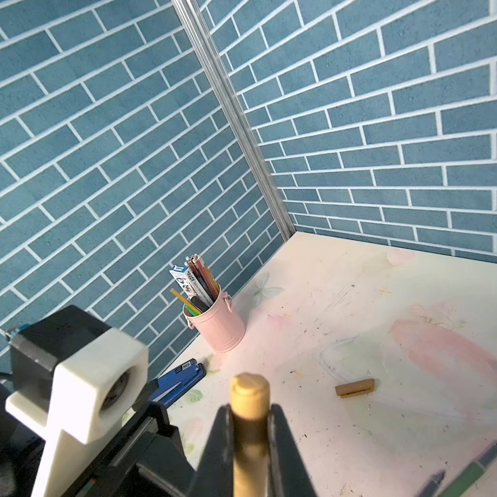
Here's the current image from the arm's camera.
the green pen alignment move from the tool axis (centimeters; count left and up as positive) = -24.4, -24.3
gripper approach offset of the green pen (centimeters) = 11.1
